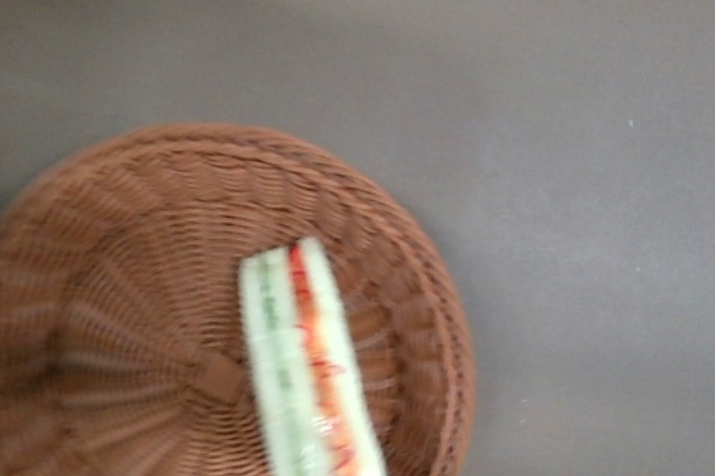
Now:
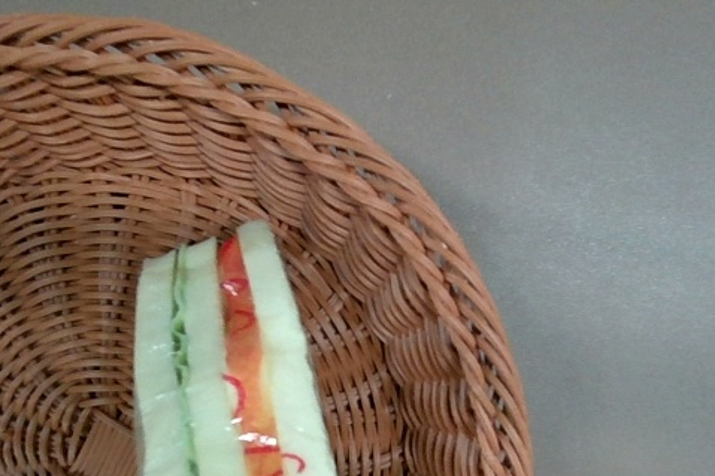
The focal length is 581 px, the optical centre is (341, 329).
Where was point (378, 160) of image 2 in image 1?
[392, 206]
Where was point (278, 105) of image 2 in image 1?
[337, 175]
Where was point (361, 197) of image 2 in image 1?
[382, 226]
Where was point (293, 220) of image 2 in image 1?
[336, 234]
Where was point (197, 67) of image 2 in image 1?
[292, 153]
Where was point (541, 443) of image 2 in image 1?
[483, 373]
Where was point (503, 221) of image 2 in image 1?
[461, 235]
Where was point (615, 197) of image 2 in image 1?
[529, 222]
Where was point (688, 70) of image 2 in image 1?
[572, 147]
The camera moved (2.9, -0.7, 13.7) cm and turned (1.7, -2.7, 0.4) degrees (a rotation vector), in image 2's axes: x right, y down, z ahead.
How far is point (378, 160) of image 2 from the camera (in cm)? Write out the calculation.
Match in image 1: (392, 206)
Lens distortion: small
Corrected for the turn = (392, 206) rotated by (-1.7, 2.7, -0.4) degrees = (419, 223)
Disparity in y = 223 - 160 = 63 px
Pixels from centre = 223 - 329 = -106 px
Depth = (focal length × move down - pixels from centre × move ahead) / disparity = (581 × (-0.7) - (-106) × 13.7) / 63 = (-406.7 - (-1452.2)) / 63 = 1045.5 / 63 = 16.6 cm
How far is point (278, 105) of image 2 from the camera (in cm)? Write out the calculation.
Match in image 1: (337, 175)
Lens distortion: small
Corrected for the turn = (337, 175) rotated by (-1.7, 2.7, -0.4) degrees = (363, 193)
Disparity in y = 193 - 105 = 88 px
Pixels from centre = 193 - 329 = -136 px
Depth = (focal length × move down - pixels from centre × move ahead) / disparity = (581 × (-0.7) - (-136) × 13.7) / 88 = (-406.7 - (-1863.2)) / 88 = 1456.5 / 88 = 16.6 cm
